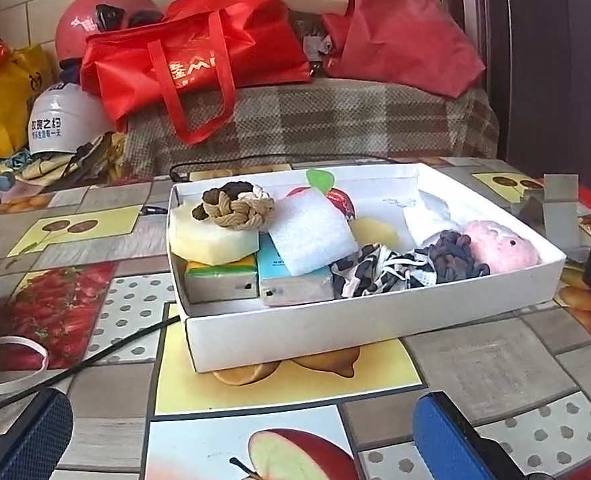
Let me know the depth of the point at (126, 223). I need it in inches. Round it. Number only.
18
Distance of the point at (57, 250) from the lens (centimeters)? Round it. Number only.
39
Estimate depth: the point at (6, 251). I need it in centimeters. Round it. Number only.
40
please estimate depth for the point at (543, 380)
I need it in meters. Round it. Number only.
0.22
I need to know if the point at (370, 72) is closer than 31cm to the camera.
No.
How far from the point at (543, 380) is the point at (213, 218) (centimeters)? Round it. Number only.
24
